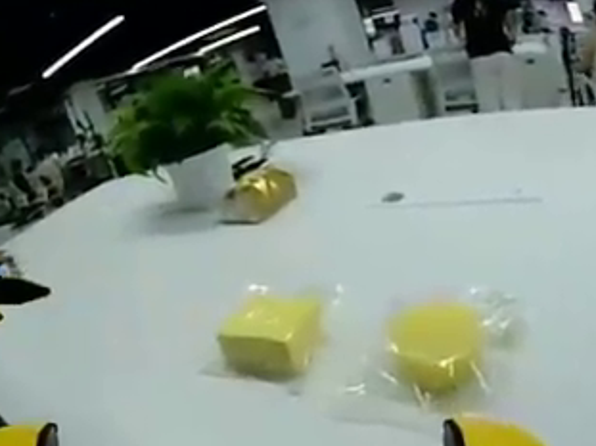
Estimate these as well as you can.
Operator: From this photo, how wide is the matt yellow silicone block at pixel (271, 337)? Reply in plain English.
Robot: The matt yellow silicone block at pixel (271, 337) measures 98 millimeters across.
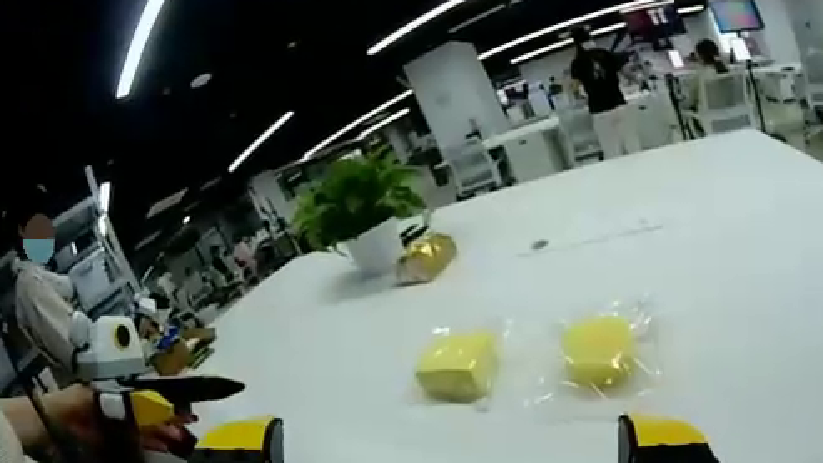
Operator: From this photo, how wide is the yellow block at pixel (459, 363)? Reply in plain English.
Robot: The yellow block at pixel (459, 363) measures 98 millimeters across.
